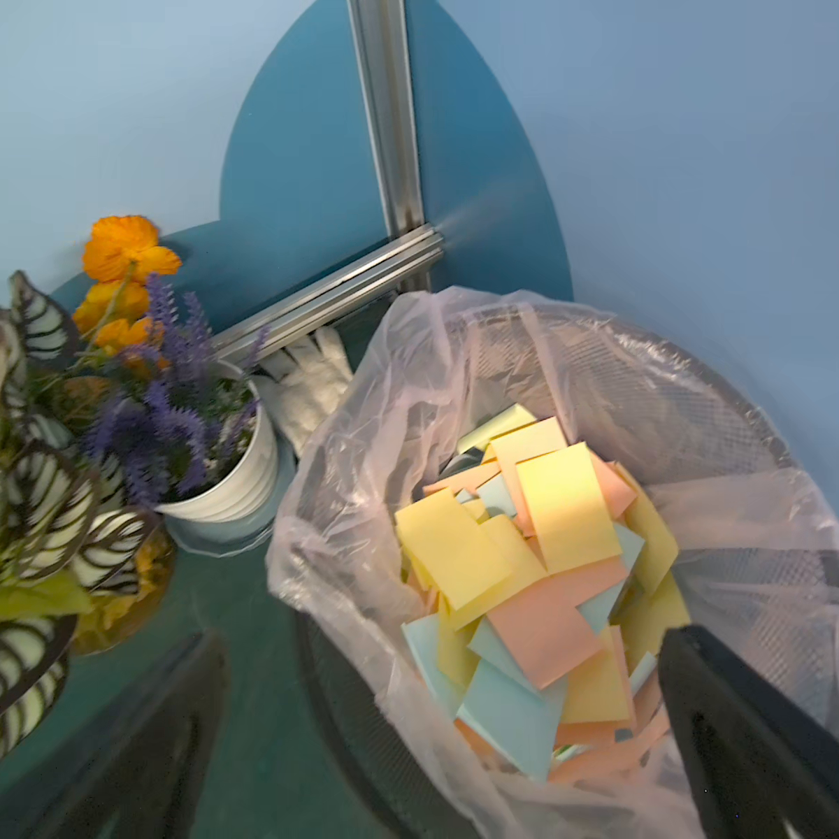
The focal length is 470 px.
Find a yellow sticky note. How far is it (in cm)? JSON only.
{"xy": [561, 491], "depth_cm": 30.4}
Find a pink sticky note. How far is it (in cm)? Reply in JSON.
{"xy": [542, 630], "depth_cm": 27.6}
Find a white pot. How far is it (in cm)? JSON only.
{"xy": [240, 493], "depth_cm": 40.9}
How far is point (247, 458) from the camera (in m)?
0.392
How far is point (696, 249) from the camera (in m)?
0.256
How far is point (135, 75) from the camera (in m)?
0.333
